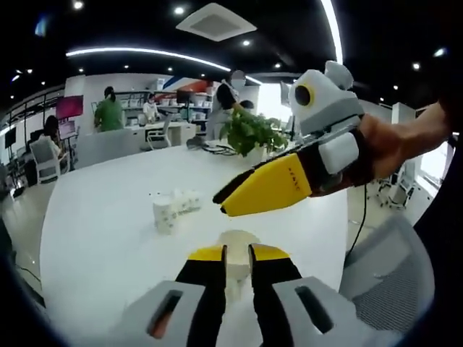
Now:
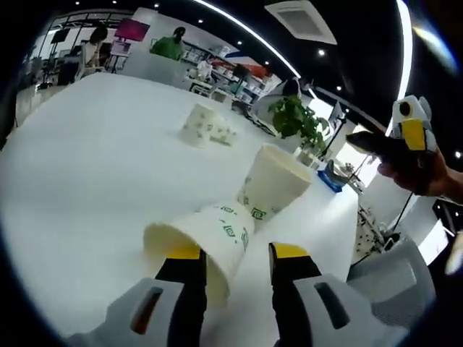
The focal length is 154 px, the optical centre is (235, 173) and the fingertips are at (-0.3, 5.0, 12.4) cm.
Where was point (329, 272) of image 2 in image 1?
[311, 274]
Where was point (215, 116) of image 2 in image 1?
[174, 202]
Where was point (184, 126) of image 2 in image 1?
[155, 222]
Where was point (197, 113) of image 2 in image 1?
[159, 212]
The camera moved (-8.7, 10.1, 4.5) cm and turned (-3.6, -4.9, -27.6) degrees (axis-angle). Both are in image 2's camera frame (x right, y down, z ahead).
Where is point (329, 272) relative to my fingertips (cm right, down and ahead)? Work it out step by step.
Match in image 1: (311, 274)
Lens distortion: too large to triangulate
Estimated depth ≈ 18.7 cm
Right of the camera ≈ 16.4 cm
Down from the camera ≈ 17.2 cm
From the fingertips = (right, down, depth) − fingertips = (16.4, 17.2, 18.7) − (-0.3, 5.0, 12.4) = (16.7, 12.2, 6.3) cm
Between the fingers? no
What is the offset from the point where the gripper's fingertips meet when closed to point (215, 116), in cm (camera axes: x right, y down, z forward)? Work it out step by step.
Match in image 1: (174, 202)
Lens distortion: too large to triangulate
Estimated depth ≈ 30.0 cm
Right of the camera ≈ -4.0 cm
Down from the camera ≈ -11.9 cm
From the fingertips = (right, down, depth) − fingertips = (-4.0, -11.9, 30.0) − (-0.3, 5.0, 12.4) = (-3.7, -16.9, 17.6) cm
Between the fingers? no
